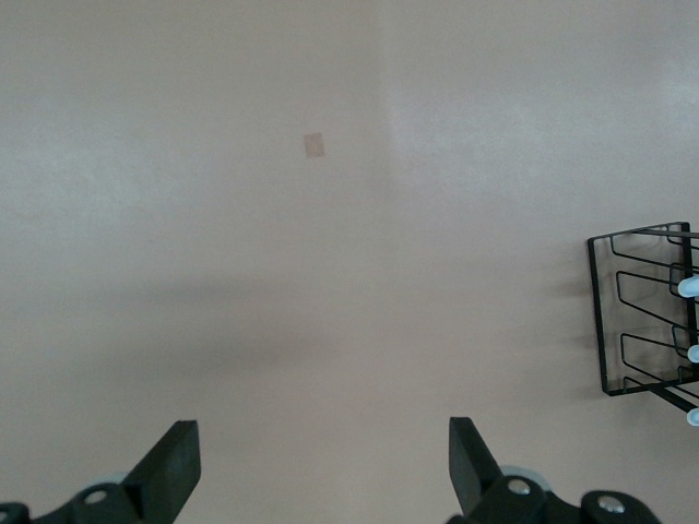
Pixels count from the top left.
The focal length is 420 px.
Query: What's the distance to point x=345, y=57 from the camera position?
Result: 532 millimetres.
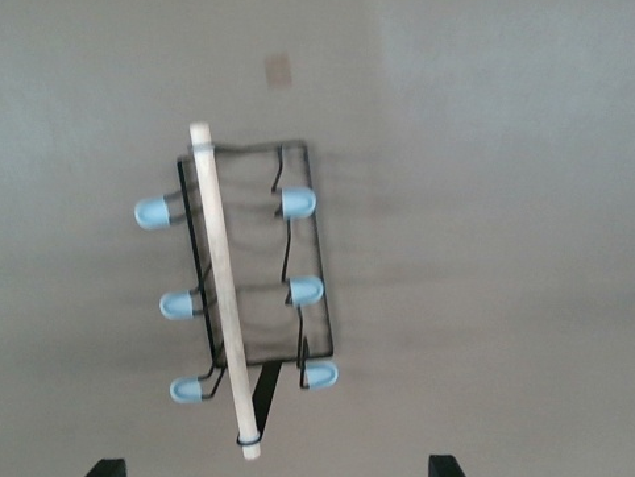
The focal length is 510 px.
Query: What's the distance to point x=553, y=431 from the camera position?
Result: 554 millimetres.
